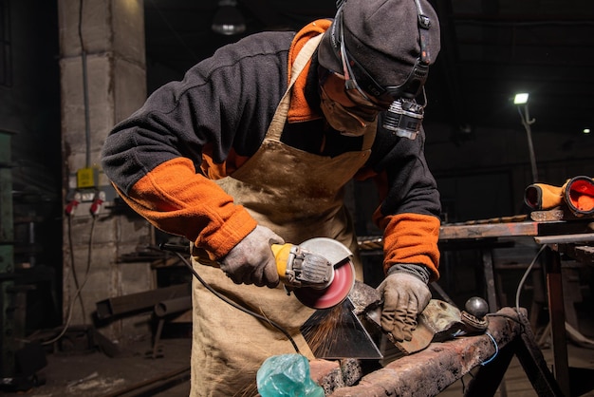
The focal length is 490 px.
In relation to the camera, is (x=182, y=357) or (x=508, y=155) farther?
(x=508, y=155)

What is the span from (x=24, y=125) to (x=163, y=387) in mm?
5465

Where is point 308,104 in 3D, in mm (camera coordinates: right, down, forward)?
(41, -326, 1699)

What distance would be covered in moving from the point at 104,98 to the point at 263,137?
4565 millimetres

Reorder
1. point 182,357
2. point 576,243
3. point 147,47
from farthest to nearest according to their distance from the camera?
1. point 147,47
2. point 182,357
3. point 576,243

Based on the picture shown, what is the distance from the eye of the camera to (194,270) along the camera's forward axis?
6.39ft

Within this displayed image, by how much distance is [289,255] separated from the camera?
1368 mm

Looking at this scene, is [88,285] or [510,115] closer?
[88,285]

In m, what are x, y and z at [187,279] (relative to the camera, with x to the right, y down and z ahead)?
(-1.49, 1.10, 6.64)

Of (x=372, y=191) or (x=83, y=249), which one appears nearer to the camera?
(x=83, y=249)

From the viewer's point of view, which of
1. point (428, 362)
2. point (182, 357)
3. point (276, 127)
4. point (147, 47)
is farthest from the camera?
point (147, 47)

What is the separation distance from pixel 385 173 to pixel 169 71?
9659 mm

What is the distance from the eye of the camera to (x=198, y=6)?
769cm

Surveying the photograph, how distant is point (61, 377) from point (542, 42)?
7.15 metres

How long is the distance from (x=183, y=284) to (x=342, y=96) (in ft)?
16.5

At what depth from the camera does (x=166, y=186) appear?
138 centimetres

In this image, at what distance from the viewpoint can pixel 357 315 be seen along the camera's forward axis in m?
1.57

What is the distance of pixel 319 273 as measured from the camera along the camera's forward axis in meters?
1.35

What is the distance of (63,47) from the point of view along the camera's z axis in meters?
5.88

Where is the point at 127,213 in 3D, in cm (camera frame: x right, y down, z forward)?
(-200, 17, 577)

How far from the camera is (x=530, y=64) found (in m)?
7.66

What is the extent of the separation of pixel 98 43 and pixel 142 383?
12.7 ft

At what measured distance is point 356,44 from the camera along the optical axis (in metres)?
1.42
